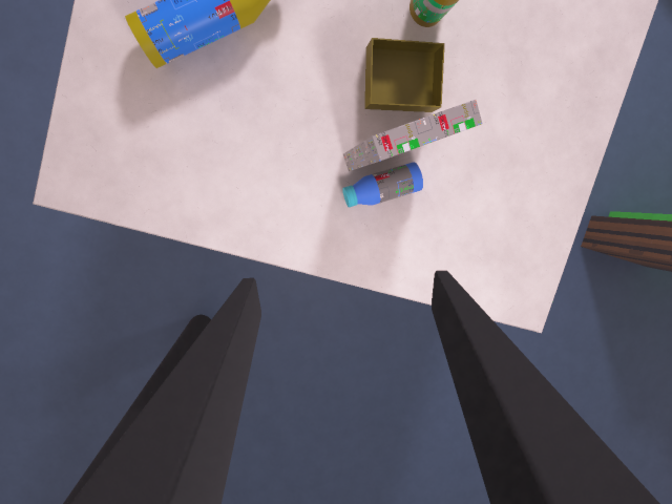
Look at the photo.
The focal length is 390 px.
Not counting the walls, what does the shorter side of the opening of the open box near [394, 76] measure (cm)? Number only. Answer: 8.2
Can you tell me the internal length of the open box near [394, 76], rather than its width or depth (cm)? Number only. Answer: 10.1
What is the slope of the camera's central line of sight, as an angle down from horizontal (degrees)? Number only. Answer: 78
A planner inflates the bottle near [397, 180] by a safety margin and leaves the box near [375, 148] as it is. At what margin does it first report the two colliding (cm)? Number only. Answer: 1.4
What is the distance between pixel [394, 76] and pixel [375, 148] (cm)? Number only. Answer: 23.0
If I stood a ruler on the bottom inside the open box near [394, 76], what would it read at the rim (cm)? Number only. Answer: 3.3
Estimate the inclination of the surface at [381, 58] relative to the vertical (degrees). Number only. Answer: 90
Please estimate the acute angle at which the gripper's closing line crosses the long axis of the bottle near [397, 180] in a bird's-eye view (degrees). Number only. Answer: 14
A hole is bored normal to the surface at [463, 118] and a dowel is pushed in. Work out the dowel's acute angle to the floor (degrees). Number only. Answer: 90
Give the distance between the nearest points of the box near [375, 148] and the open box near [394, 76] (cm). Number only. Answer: 2.4
